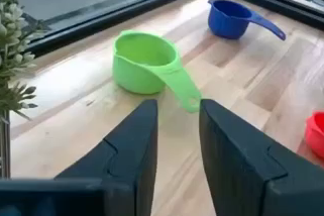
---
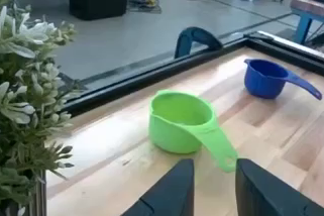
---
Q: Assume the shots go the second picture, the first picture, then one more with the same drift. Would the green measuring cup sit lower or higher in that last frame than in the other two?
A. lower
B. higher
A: B
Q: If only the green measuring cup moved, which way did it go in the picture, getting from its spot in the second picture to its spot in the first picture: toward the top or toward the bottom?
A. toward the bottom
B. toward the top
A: B
